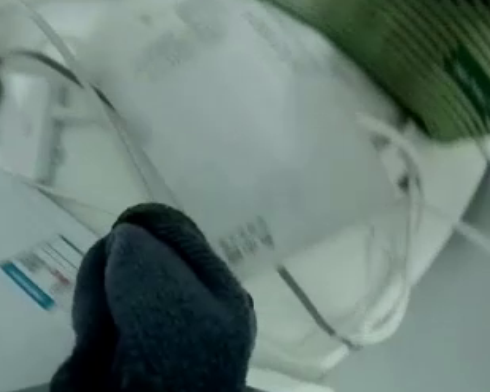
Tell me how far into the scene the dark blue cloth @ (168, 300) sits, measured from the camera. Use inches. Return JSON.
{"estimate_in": 2.7}
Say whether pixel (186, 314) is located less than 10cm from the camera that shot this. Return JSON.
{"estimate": true}
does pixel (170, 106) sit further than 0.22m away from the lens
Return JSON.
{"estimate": false}
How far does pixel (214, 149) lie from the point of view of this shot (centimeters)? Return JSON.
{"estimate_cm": 18.0}
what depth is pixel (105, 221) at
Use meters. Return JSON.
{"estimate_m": 0.200}
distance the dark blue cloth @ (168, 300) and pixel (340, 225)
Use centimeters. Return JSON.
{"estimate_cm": 16.1}
